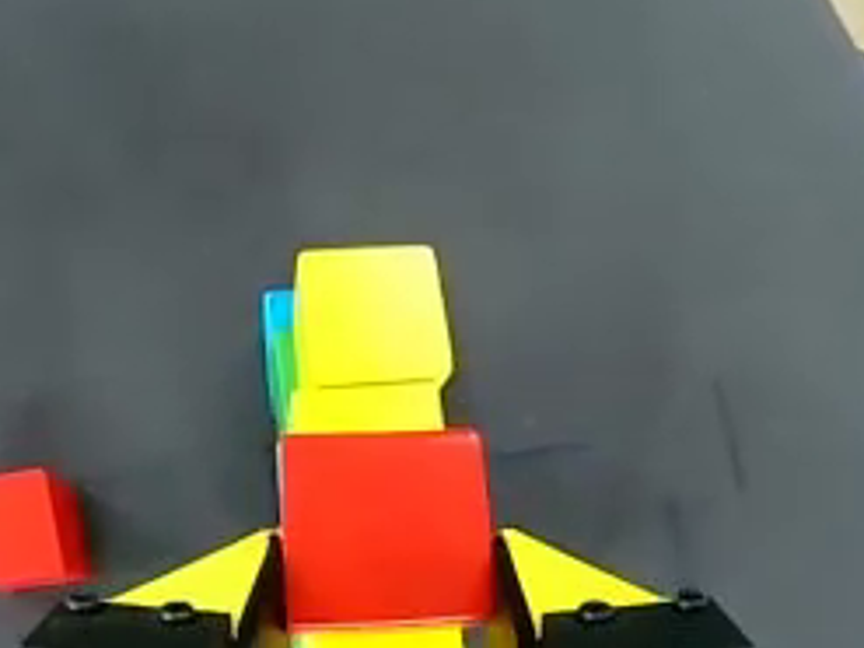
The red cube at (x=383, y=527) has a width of 3.2 cm.
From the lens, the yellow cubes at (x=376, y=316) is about 15.3 cm away.
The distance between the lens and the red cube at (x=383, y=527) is 10.9 cm.
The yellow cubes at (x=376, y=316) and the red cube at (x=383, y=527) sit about 5.3 cm from each other.
